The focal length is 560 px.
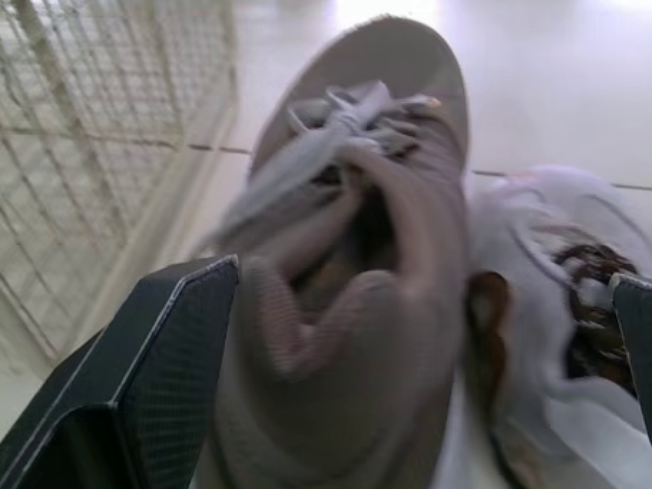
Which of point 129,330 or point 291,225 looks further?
point 291,225

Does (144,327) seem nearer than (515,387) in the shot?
Yes

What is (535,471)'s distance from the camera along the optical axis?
140 mm

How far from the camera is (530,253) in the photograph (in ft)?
0.528

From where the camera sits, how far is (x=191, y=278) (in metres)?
0.082

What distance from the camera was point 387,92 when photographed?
17.9 cm

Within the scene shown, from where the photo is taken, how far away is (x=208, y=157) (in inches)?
10.27

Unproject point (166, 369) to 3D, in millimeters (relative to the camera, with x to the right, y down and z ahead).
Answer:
(-20, 15, 71)

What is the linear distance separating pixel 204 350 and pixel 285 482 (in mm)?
28

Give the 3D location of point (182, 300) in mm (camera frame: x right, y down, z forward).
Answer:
(-19, 8, 77)

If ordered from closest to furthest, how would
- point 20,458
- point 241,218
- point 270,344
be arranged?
1. point 20,458
2. point 270,344
3. point 241,218

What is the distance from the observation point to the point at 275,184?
136mm

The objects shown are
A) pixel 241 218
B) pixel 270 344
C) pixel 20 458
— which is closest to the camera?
pixel 20 458

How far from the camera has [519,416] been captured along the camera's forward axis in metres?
0.144

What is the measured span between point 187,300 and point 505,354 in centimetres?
10.1

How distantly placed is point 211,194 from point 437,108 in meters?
0.110

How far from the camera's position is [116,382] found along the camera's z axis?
6.2cm

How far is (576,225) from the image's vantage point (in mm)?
176

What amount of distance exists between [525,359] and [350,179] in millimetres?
68

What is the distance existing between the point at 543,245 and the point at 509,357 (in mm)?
37

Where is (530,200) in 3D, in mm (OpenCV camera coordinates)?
(68, -15, 185)

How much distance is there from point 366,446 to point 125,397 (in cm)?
4.3
